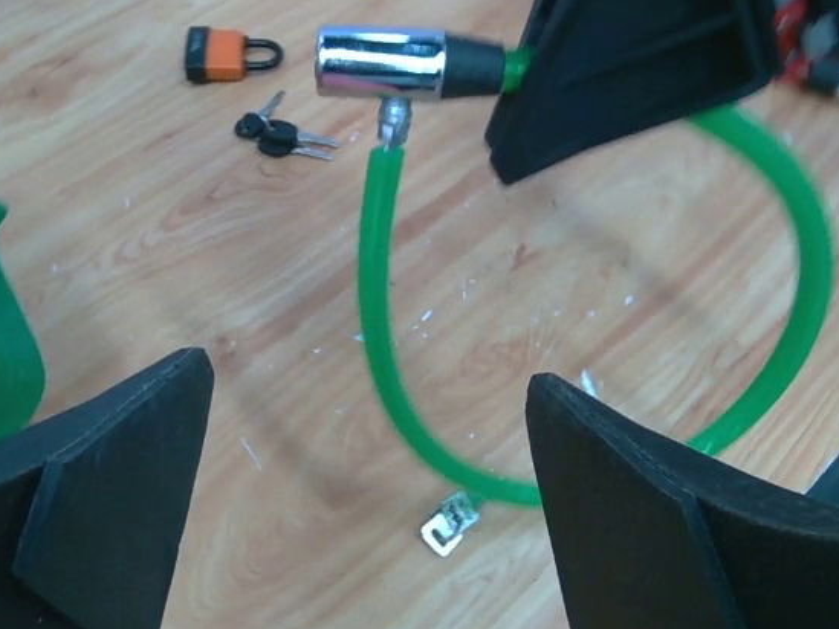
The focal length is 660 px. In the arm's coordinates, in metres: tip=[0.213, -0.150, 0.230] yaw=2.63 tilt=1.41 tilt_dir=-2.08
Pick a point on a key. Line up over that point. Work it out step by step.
Key: pixel (249, 127)
Where the gripper would land: (366, 556)
Gap right in the image ≈ -0.086 m
Gap up in the image ≈ 0.283 m
Image right, in the arm's axes = (cos(yaw), sin(yaw)) = (cos(2.63), sin(2.63)) = (-0.872, 0.490)
Image up, in the arm's axes = (-sin(yaw), cos(yaw)) = (-0.490, -0.872)
Move = gap right × image right + gap up × image up = -0.086 × (-0.872, 0.490) + 0.283 × (-0.490, -0.872) = (-0.064, -0.289) m
Goal = tip + move = (0.213, -0.150) + (-0.064, -0.289) = (0.149, -0.439) m
Length of the move = √((-0.064)² + (-0.289)²) = 0.296 m
Lined up before the move (within 0.02 m)? 0.296 ≥ 0.02, so no
